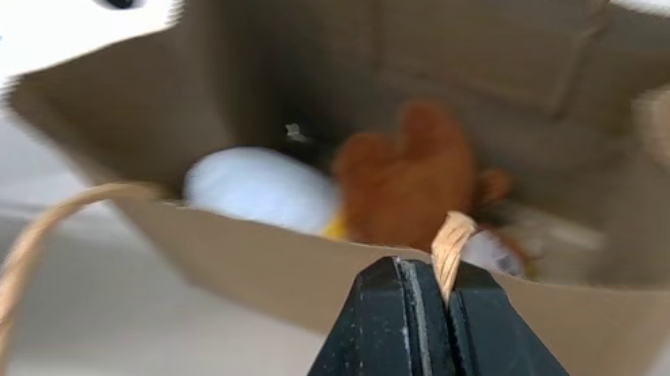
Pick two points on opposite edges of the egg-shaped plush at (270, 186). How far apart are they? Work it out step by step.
Physical size ≈ 7.3 cm
Endpoints: (189, 169), (339, 202)
Apparent size = √((339 − 189)² + (202 − 169)²) = 154 px
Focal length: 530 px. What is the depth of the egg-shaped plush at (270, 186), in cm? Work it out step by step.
Depth = focal length × physical size ÷ apparent size = 530 × 7.3 ÷ 154 = 25.1 cm
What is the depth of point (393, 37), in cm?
23.9
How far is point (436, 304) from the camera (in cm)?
7.4
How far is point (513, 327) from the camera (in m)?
0.069
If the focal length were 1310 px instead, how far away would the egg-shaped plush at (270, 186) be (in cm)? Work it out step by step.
Depth = focal length × physical size ÷ apparent size = 1310 × 7.3 ÷ 154 = 62.1 cm
